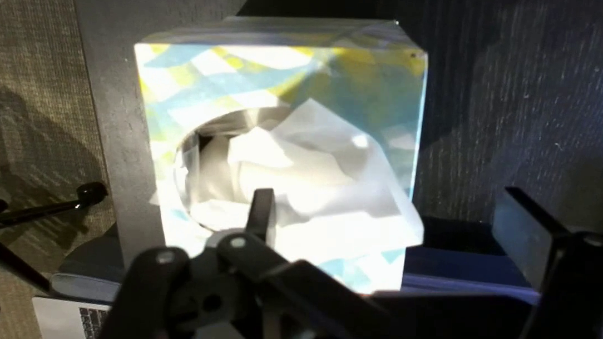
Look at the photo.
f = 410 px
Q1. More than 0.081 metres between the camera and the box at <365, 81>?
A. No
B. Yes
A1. B.

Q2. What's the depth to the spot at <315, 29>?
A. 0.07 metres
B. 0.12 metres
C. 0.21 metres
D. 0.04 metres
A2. C.

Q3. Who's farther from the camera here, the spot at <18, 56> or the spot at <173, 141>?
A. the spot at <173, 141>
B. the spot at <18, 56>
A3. B.

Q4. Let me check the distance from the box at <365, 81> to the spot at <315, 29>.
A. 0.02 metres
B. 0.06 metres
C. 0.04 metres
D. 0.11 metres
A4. B.

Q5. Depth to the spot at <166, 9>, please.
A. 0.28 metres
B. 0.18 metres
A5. A.

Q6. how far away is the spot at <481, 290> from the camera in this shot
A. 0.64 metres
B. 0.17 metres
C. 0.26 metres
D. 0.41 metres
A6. C.

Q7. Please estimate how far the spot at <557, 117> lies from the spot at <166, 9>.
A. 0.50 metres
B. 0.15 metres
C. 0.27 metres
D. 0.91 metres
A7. C.

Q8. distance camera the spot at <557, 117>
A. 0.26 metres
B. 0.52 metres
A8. A.

